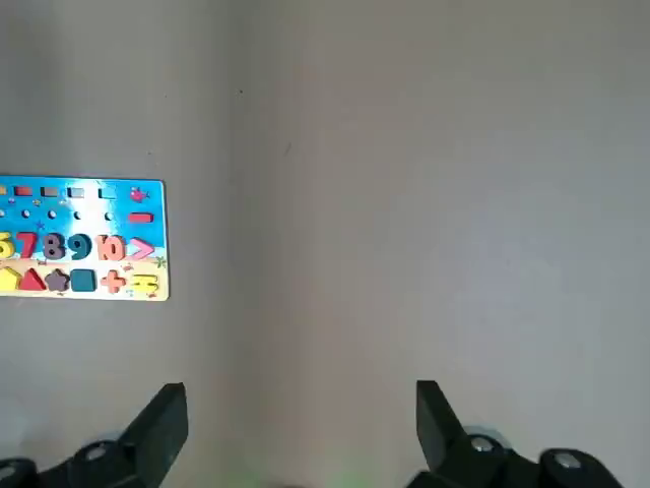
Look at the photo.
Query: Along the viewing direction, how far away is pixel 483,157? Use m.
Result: 0.537 meters.
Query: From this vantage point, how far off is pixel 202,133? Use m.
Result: It's about 0.543 meters away.
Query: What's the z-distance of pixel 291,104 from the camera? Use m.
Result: I'd estimate 0.533 meters.
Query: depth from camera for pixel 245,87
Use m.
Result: 0.530 meters.
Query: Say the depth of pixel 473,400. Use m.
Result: The camera is 0.606 meters from pixel 473,400.
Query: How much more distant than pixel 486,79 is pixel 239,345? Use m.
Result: Roughly 0.081 meters.
